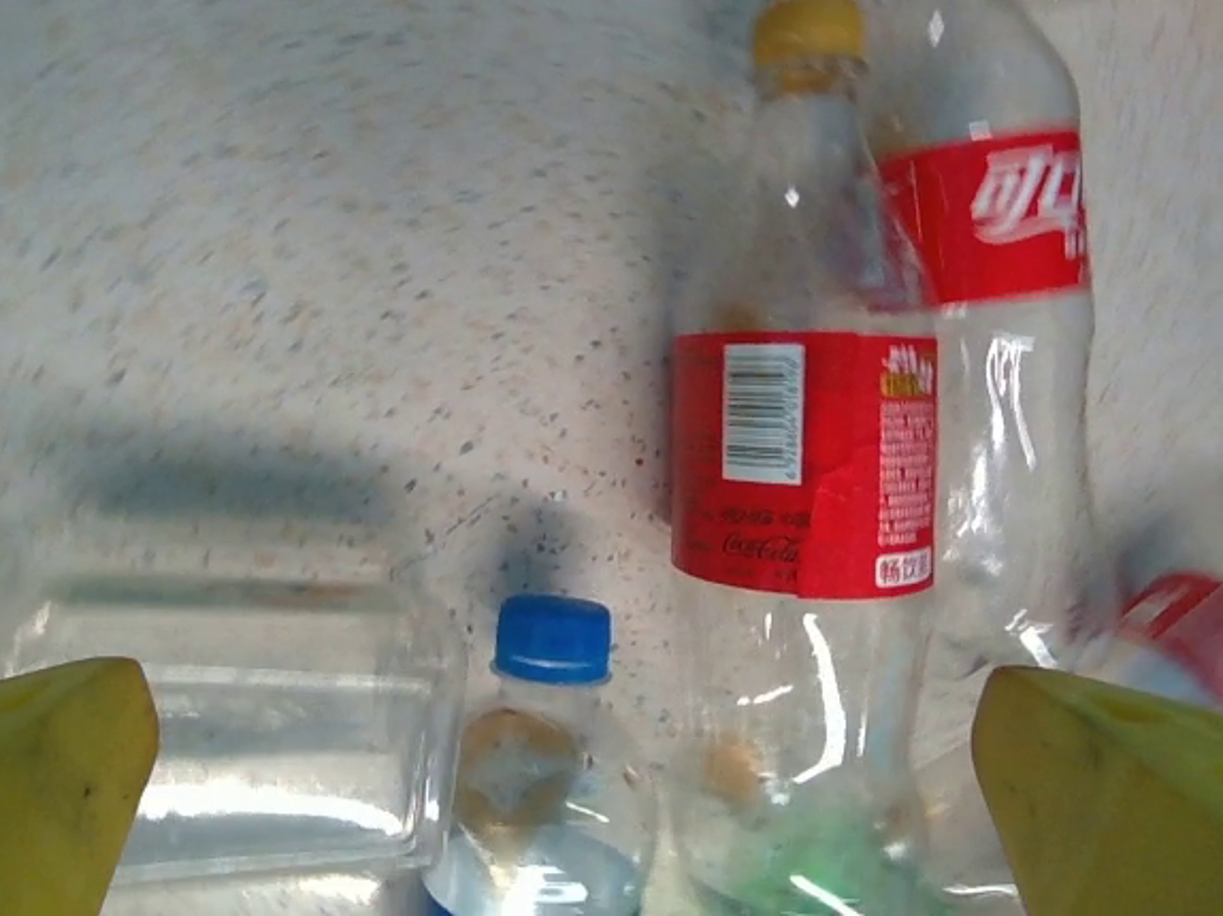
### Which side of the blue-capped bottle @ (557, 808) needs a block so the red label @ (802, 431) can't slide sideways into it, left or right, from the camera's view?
Right

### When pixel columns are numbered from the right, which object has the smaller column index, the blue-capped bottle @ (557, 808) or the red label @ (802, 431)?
The red label

